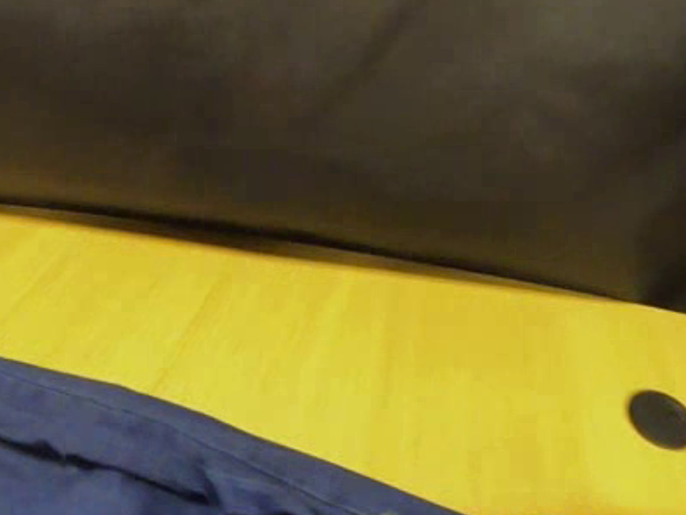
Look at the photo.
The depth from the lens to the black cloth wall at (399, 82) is 339 millimeters.
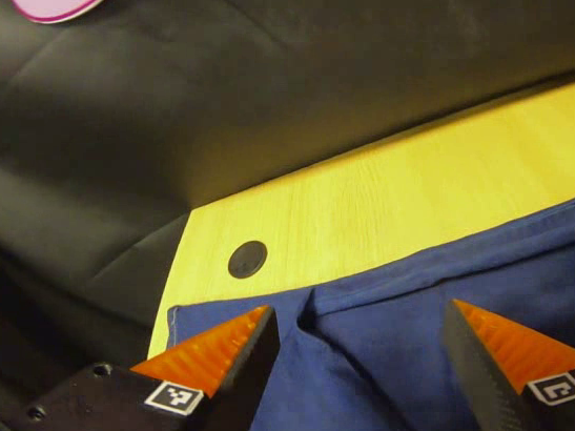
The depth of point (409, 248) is 257 millimeters.
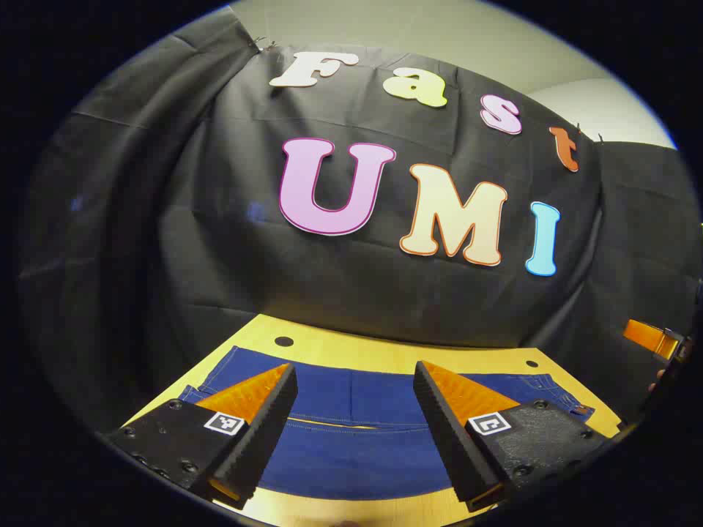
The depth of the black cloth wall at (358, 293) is 627 millimeters.
